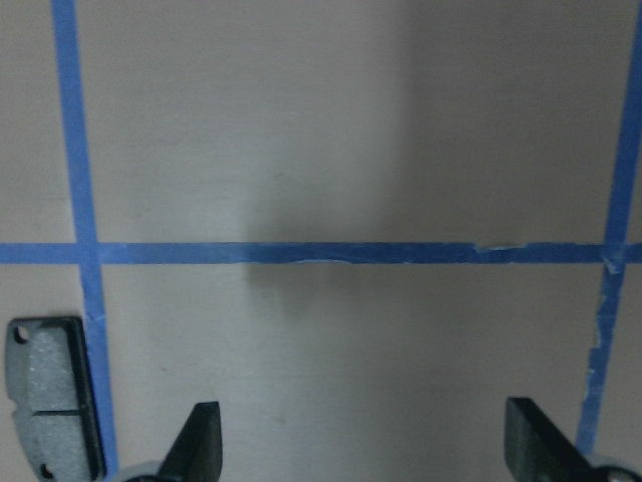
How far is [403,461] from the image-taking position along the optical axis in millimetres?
236

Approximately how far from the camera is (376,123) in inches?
7.83

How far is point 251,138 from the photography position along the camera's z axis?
20.1 centimetres

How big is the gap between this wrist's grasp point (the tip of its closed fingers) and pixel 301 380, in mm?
71

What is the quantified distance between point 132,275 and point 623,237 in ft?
0.735

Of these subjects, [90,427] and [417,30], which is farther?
[90,427]

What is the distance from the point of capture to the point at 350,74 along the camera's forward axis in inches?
7.66

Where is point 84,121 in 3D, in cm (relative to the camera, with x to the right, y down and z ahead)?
(-10.3, -5.2, 20.0)

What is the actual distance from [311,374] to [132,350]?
0.087m

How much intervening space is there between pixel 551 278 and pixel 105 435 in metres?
0.229

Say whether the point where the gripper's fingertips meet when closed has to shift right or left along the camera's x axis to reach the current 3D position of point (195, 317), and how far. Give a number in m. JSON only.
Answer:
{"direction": "left", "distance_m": 0.073}

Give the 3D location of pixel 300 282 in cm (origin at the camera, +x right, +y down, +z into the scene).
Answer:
(-1.1, 1.8, 21.5)

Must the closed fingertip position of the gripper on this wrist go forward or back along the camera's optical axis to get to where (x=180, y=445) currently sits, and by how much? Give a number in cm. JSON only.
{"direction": "back", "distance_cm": 4.1}

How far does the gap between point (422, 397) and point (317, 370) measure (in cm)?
5.3

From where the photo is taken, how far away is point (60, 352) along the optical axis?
0.214 metres

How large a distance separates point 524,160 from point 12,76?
0.221 m

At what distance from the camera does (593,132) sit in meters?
0.199

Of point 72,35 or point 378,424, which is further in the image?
point 378,424

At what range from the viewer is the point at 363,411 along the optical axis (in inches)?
9.04

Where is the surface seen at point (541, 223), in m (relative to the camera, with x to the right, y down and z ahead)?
(0.097, -0.009, 0.208)

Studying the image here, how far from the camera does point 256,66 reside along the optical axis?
194mm

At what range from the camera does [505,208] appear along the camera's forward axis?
0.206m

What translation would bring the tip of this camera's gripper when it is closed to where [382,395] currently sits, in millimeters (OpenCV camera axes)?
(16, 17, 67)

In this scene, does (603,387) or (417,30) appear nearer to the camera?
(417,30)

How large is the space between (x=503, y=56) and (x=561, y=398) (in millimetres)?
162
